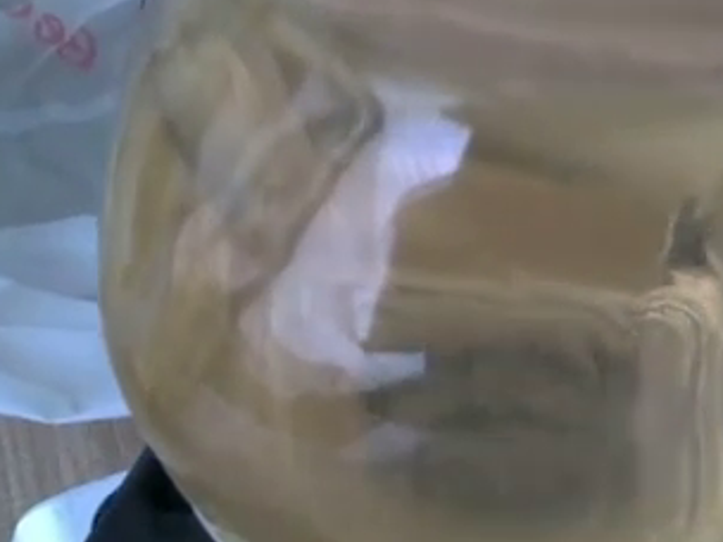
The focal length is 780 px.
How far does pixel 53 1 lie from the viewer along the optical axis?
1.026 feet

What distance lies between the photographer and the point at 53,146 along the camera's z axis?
0.29 meters

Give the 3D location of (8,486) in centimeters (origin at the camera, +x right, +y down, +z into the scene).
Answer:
(-9.6, 5.9, 22.0)

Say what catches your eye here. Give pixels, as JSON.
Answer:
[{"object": "bottle", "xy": [598, 269]}]

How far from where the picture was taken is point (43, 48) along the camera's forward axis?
0.30 m

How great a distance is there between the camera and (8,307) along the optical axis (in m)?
0.22

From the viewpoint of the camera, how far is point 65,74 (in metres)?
0.31

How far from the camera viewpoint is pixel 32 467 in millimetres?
224

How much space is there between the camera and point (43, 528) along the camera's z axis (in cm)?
17.0

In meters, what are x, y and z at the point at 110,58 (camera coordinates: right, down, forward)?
(-0.096, -0.082, 0.316)

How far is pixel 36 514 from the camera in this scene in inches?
6.73
